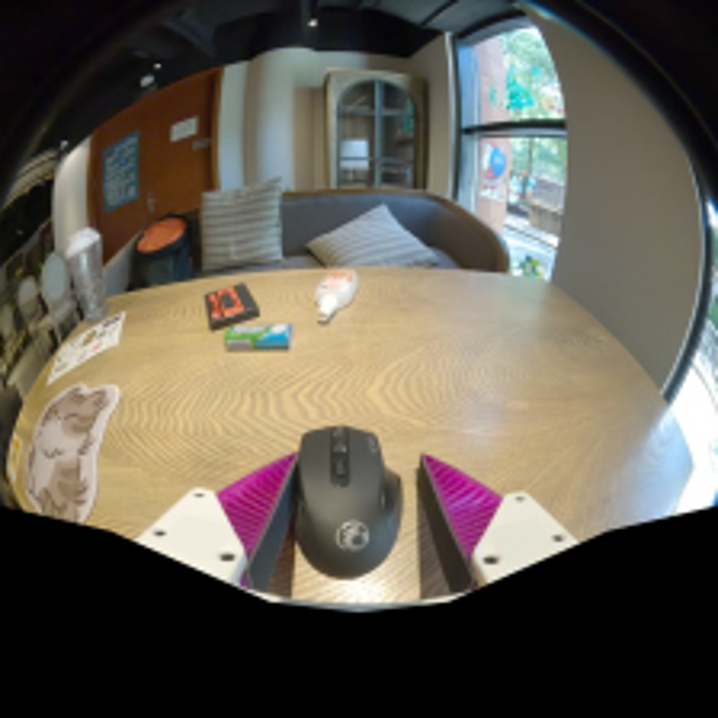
1. For this image, is the camera closer to the surface at column 165, row 386 or not, when compared with the surface at column 177, row 552?
no
2. The surface at column 296, row 418 vs the surface at column 405, row 168: is the first one farther from the camera?
no
3. Checking: how far is the surface at column 177, row 277 from my camera right now? (in millimetres) Reply in plain English.
Approximately 1060 mm.
4. Distance between the surface at column 177, row 552 and the surface at column 350, row 203 please
(in millimetres) Reply in plain English.
roughly 1467 mm
5. Estimate the camera's range to the surface at column 350, row 203. (in millimetres) Reply in plain English.
Maybe 1261 mm.
6. How far into the scene is the surface at column 363, row 155, counting from the camera? (in millimetres) Reply in plain English.
The camera is 1864 mm from the surface at column 363, row 155.
7. Kindly provide the distance between the surface at column 177, row 277 and the surface at column 296, row 418. (in millimetres) Reply in plain English.
Roughly 1206 mm.
8. What's the distance between the surface at column 363, row 155 and the surface at column 405, row 168? (in millimetres) Reply in plain English.
Estimated: 410 mm.
